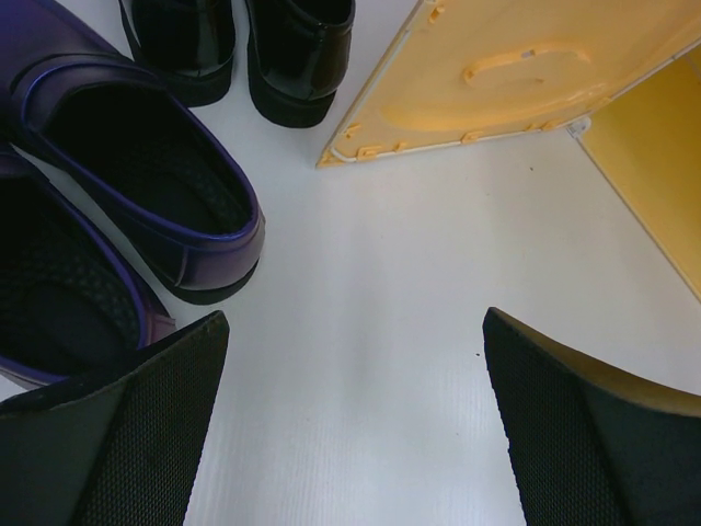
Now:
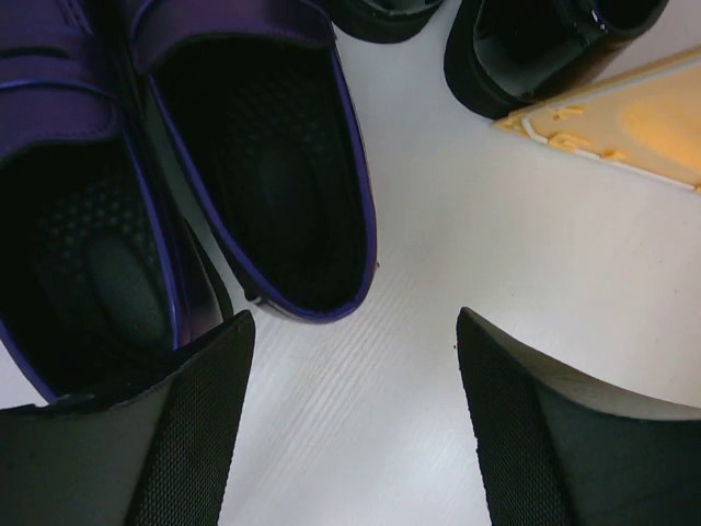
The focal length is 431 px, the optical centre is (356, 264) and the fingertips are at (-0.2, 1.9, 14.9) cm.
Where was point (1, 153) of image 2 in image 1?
out of view
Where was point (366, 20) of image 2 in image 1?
[187, 86]
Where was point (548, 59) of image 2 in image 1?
[310, 62]
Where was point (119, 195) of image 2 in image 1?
[41, 255]
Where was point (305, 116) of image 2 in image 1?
[169, 156]
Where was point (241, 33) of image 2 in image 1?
[102, 83]
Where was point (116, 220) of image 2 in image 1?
[45, 275]
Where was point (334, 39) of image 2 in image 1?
[169, 87]
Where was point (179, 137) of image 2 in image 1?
[81, 167]
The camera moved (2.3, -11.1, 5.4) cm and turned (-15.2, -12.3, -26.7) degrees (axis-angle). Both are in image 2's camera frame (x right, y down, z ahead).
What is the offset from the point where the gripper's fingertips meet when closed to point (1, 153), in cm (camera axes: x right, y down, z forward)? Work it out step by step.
In image 1: out of view, so can't triangulate
Depth by eye: about 14.2 cm
Right of the camera: about -11.9 cm
Down from the camera: about -3.7 cm
Offset = (right, down, depth) - fingertips = (-11.9, -3.7, 14.2) - (-0.2, 1.9, 14.9) = (-11.7, -5.6, -0.7) cm
Would closing now pinch that exact spot? no
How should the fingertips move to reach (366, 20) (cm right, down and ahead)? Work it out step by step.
In image 1: (187, 86)
Lens distortion: small
Without the rotation = (187, 86) rotated by (15.2, 12.3, 26.7) degrees = (401, -101)
Shift in y = -101 - 20 = -121 px
Pixels from centre = -101 - 264 = -365 px
Depth = (focal length * move down - pixels from centre * move ahead) / shift = (431 * (-11.1) - (-365) * 5.4) / (-121) = (-4784.1 - (-1971)) / (-121) = -2813.1 / (-121) = 23.2 cm
Right of the camera: about 0.5 cm
Down from the camera: about -13.3 cm
Offset = (right, down, depth) - fingertips = (0.5, -13.3, 23.2) - (-0.2, 1.9, 14.9) = (0.7, -15.2, 8.3) cm
Would closing now pinch that exact spot? no
